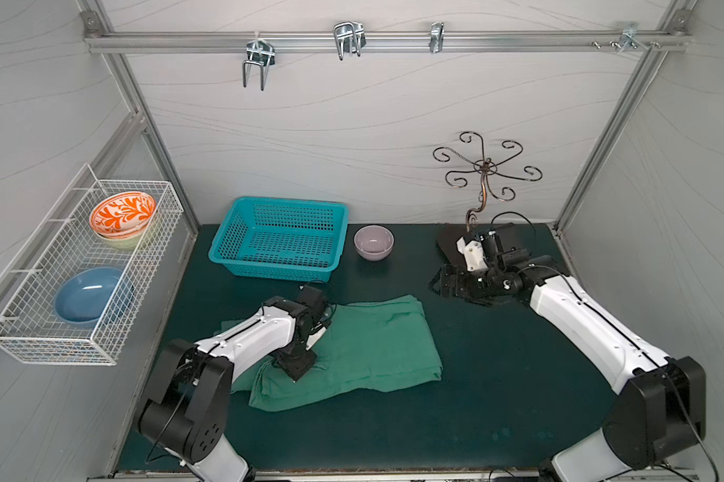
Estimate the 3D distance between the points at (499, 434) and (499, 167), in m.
0.605
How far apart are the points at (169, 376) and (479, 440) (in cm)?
64.5
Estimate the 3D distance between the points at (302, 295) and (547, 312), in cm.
44.6
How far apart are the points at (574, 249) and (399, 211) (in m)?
0.569
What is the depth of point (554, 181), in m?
1.149
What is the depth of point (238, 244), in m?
1.146
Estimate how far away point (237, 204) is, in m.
1.158
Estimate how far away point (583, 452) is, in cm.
58.4
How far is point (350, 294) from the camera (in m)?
1.182
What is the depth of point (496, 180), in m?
0.894
